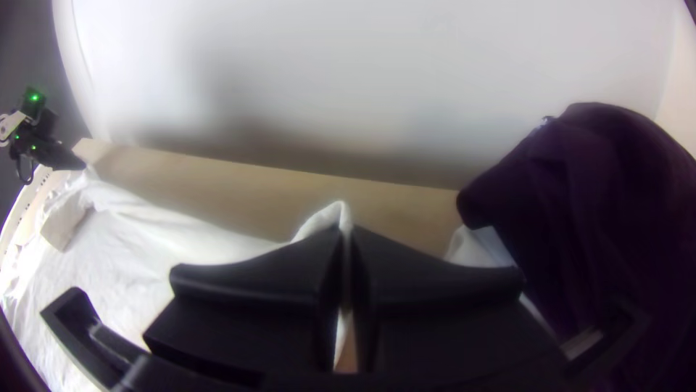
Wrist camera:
**Question:** What's the distance from my viewpoint to pixel <515, 144>? Answer in a sentence.
**Answer:** It's roughly 36.7 cm from the lens.

**Question:** distance from pixel <456, 129> to pixel <546, 59>? Answer in a sentence.
**Answer:** The distance is about 19.9 cm.

**Question:** depth of pixel <546, 59>
Answer in a sentence.
**Answer:** It's roughly 26.3 cm from the lens.

**Question:** Check if pixel <456, 129> is closer to camera than pixel <396, 189>. (Y/N)
**Answer:** N

**Question:** I need to know which of pixel <444, 160> and pixel <391, 83> is farther from the camera. Answer in a sentence.
**Answer:** The more distant is pixel <444, 160>.

